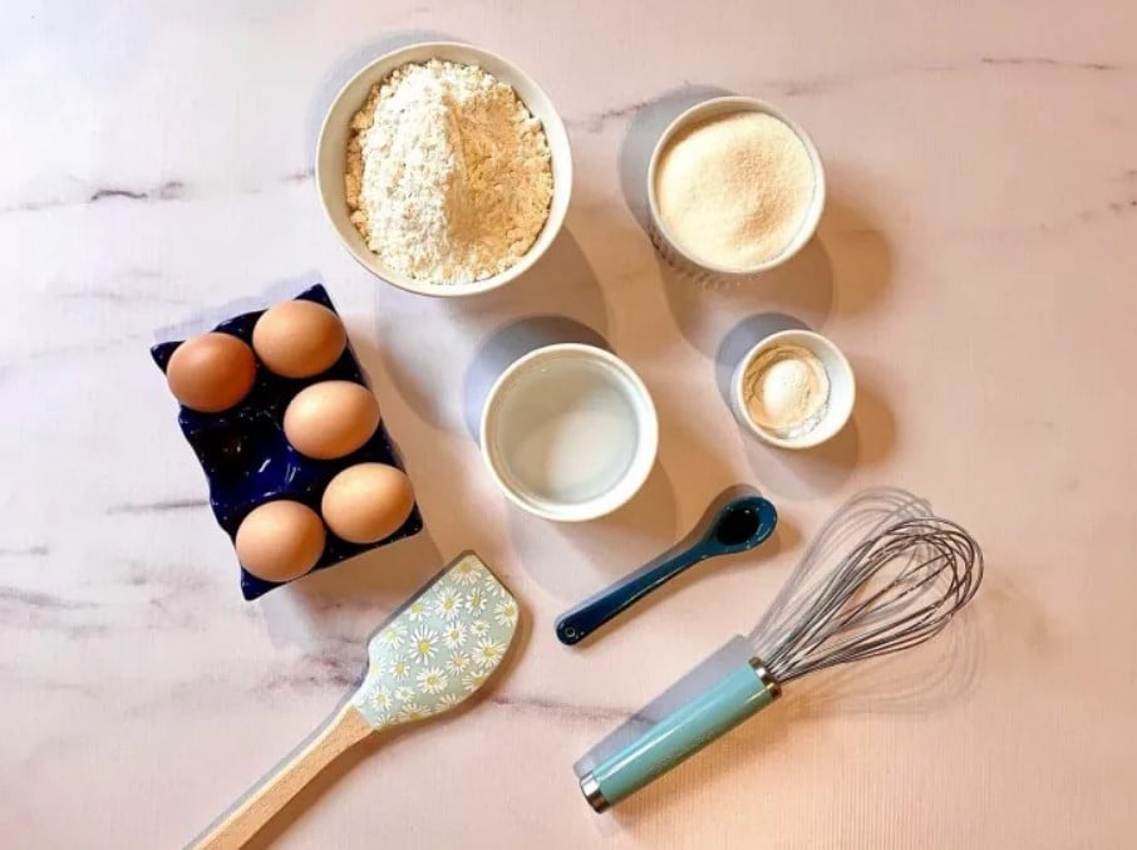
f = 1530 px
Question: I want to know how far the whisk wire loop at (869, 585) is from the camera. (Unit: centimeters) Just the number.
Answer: 93.5

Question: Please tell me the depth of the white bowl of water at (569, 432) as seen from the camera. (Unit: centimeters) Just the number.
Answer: 90.6

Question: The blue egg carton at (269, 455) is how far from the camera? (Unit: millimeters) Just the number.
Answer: 870

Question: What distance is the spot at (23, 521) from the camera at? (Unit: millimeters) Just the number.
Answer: 918

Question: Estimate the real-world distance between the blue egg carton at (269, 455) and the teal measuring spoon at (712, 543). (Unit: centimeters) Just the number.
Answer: 26.5

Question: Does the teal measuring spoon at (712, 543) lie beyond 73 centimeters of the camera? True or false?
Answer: true

